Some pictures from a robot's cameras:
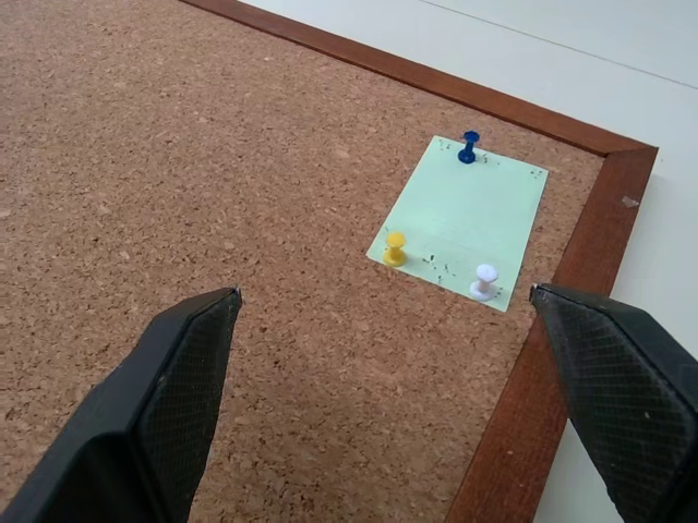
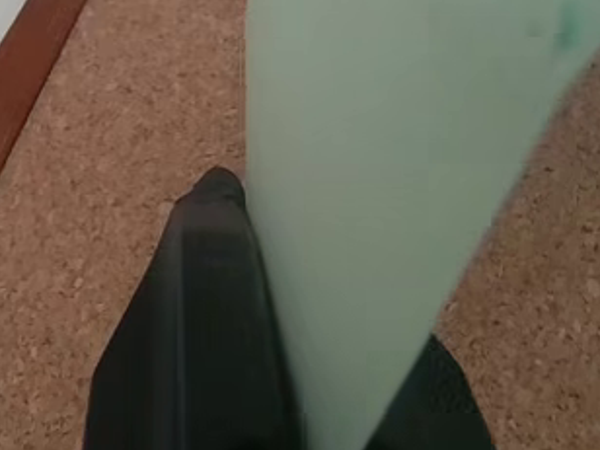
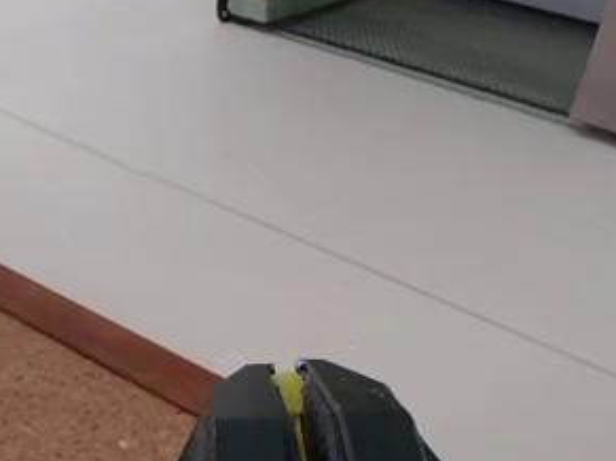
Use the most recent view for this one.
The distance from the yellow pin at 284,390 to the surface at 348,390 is 0.008 metres.
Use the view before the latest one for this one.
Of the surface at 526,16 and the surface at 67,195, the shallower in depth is the surface at 526,16.
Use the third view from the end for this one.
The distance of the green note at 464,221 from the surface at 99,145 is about 0.155 metres.
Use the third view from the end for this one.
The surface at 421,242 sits 0.156 metres from the camera.
